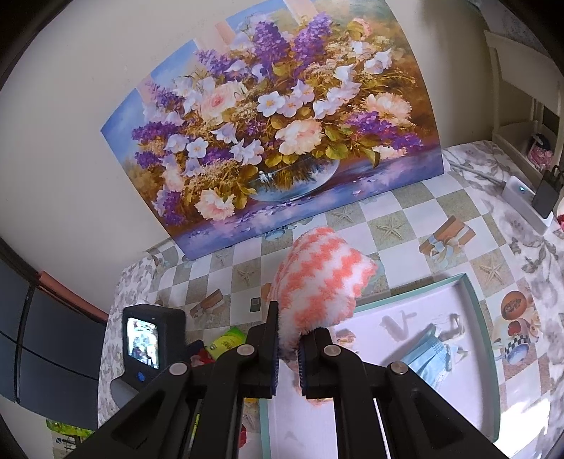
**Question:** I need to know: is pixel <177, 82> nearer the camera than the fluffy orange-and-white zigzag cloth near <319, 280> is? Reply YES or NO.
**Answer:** NO

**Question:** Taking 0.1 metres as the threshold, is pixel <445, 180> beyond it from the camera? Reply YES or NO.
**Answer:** YES

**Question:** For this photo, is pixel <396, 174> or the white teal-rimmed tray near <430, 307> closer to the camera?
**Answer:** white teal-rimmed tray near <430, 307>

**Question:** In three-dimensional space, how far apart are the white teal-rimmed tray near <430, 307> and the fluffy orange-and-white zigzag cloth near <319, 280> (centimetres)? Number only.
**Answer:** 20.7

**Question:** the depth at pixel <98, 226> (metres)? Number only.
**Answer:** 0.554

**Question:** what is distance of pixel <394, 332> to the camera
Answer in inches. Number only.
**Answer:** 8.8

